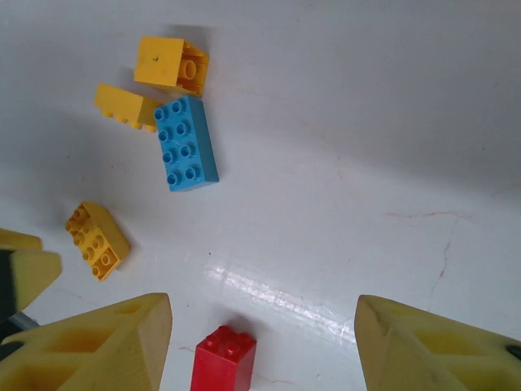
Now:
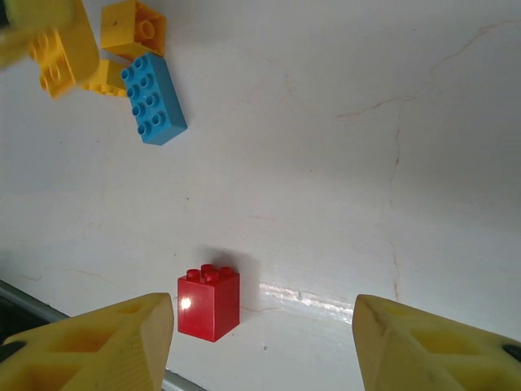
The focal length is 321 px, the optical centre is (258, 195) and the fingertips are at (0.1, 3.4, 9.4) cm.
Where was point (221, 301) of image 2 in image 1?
[239, 376]
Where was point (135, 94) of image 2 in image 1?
[168, 139]
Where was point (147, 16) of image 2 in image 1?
[191, 55]
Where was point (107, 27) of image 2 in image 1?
[145, 60]
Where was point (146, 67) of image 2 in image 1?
[184, 112]
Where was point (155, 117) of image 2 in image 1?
[189, 171]
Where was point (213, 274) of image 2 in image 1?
[235, 347]
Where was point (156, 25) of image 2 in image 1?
[198, 63]
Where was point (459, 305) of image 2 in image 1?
out of view
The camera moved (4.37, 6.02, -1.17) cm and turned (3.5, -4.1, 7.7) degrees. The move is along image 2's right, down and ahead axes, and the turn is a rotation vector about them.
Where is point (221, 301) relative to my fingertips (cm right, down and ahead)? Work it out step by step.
Same point in image 1: (239, 376)
Lens distortion: small
Without the rotation = (239, 376) rotated by (-3.5, 4.1, -7.7) degrees = (288, 402)
Parallax in y = 402 − 301 = 101 px
Pixels from centre = 402 − 195 = 207 px
Depth = (focal length × move down − pixels from centre × move ahead) ÷ parallax = (321 × 6.02 − 207 × (-1.17)) ÷ 101 = (1932.42 − (-242.19)) ÷ 101 = 2174.61 ÷ 101 = 21.5 cm
Right of the camera = (x − centre x) × depth ÷ focal length = (221 − 258) × 21.5 ÷ 321 = -2.5 cm
Down from the camera = (y − centre y) × depth ÷ focal length = (301 − 195) × 21.5 ÷ 321 = 7.1 cm
From the fingertips = (right, down, depth) − fingertips = (-2.5, 7.1, 21.5) − (0.1, 3.4, 9.4) = (-2.6, 3.7, 12.1) cm
Between the fingers? no
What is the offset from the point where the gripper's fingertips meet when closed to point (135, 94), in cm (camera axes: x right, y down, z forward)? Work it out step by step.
Same point in image 1: (168, 139)
Lens distortion: small
Without the rotation = (168, 139) rotated by (-3.5, 4.1, -7.7) degrees = (188, 170)
Parallax in y = 170 − 94 = 76 px
Pixels from centre = 170 − 195 = -25 px
Depth = (focal length × move down − pixels from centre × move ahead) ÷ parallax = (321 × 6.02 − (-25) × (-1.17)) ÷ 76 = (1932.42 − 29.25) ÷ 76 = 1903.17 ÷ 76 = 25.0 cm
Right of the camera = (x − centre x) × depth ÷ focal length = (135 − 258) × 25.0 ÷ 321 = -9.6 cm
Down from the camera = (y − centre y) × depth ÷ focal length = (94 − 195) × 25.0 ÷ 321 = -7.9 cm
From the fingertips = (right, down, depth) − fingertips = (-9.6, -7.9, 25.0) − (0.1, 3.4, 9.4) = (-9.7, -11.3, 15.6) cm
Between the fingers? no
